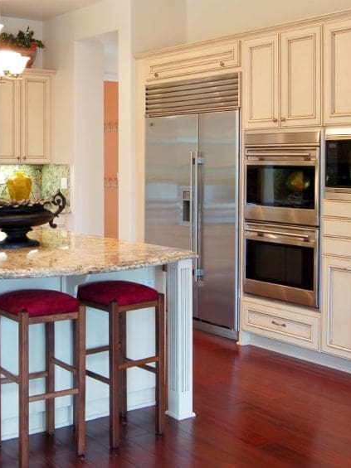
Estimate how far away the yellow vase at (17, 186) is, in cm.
409.4
